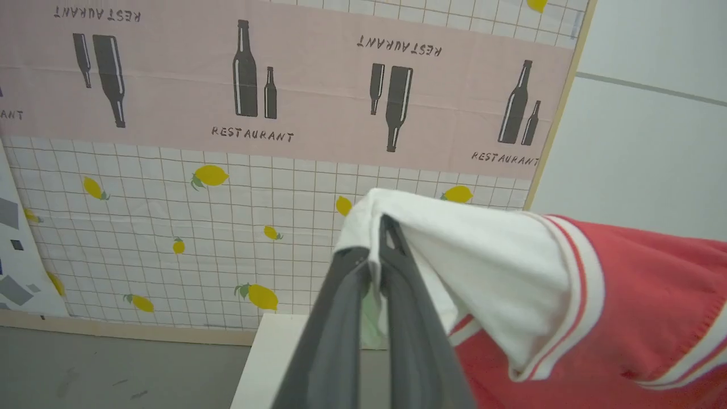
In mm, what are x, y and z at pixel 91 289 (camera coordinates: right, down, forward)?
(-744, 265, 726)

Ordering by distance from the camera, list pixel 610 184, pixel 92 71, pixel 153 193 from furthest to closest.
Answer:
pixel 610 184, pixel 153 193, pixel 92 71

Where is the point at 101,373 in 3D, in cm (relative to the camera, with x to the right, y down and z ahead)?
(-70.7, 49.0, 70.7)

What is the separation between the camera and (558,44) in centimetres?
57.8

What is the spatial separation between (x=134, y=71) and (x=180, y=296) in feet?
1.881

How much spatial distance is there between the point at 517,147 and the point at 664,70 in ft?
2.061

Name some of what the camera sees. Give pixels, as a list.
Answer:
- white sleeve (472, 249)

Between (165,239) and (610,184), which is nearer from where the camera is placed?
(165,239)

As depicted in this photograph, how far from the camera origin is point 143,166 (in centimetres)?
60.7

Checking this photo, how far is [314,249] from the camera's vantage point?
0.721 m

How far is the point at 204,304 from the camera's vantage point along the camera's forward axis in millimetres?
766

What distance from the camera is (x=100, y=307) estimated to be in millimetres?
752

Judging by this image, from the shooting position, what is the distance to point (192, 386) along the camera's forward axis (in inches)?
28.02

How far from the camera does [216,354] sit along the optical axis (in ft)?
2.632

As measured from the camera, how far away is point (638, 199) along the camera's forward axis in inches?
37.65

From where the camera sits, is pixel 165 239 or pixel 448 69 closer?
pixel 448 69

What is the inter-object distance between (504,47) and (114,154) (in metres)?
0.873

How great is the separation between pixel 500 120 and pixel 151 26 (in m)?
0.743
